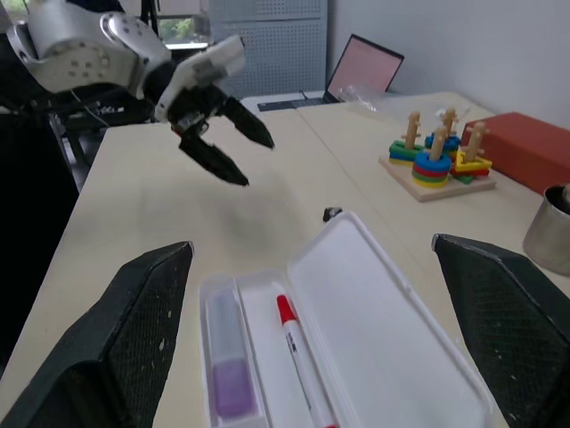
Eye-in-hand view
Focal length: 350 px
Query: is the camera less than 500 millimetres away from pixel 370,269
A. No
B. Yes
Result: B
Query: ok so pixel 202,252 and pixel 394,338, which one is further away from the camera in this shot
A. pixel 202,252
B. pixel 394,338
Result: A
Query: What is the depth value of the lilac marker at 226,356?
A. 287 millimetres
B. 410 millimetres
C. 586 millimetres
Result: A
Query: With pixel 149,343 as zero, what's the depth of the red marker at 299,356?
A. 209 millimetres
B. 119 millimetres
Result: A
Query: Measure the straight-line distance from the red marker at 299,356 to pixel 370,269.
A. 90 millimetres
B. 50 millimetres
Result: A
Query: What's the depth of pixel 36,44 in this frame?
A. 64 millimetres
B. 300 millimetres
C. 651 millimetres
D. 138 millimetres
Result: B
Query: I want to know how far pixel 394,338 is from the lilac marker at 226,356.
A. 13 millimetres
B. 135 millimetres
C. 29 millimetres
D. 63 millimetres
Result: B
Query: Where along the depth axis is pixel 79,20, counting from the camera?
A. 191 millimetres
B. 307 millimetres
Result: B
